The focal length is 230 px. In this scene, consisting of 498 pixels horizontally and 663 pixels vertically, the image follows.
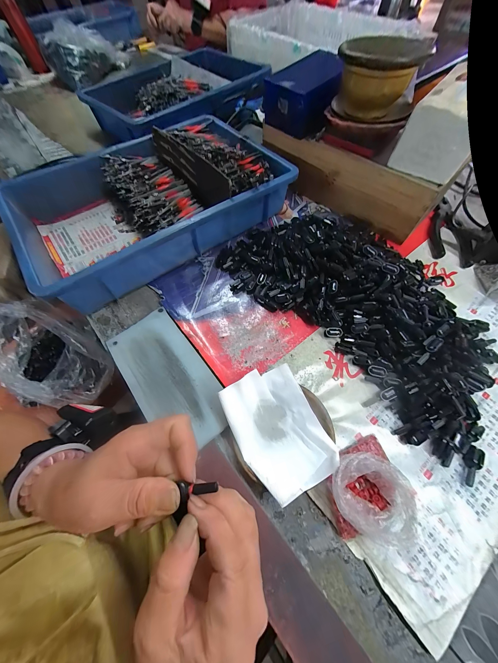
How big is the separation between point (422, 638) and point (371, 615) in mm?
40

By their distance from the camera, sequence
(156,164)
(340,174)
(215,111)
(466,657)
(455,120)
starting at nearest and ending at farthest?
(466,657)
(455,120)
(340,174)
(156,164)
(215,111)

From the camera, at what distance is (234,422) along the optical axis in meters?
0.26

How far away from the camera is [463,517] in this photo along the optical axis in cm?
23.3

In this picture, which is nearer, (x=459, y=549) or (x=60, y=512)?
(x=60, y=512)

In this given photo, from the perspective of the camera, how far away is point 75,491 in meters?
0.16

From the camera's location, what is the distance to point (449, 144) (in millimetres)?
299

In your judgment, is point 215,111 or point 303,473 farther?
point 215,111

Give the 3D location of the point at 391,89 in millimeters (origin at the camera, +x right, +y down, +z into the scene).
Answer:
(195, -331, 312)

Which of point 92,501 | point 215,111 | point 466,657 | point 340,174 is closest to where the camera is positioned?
point 92,501

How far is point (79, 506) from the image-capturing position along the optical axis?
15.0cm

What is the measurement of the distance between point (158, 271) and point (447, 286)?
466 millimetres

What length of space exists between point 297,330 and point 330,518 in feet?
0.72

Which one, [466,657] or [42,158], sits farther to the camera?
[42,158]

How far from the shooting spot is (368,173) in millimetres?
372

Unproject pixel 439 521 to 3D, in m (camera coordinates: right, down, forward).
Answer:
(0.193, 0.193, 0.231)

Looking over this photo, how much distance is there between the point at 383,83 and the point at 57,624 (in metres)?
0.66

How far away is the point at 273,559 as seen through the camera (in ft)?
0.71

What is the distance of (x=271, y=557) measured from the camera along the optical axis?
0.22 metres

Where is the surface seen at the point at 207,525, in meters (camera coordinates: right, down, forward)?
(-0.025, 0.117, 0.138)

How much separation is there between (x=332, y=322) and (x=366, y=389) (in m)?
0.10

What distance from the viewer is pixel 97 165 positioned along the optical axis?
43.1cm

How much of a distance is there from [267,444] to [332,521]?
0.10 meters
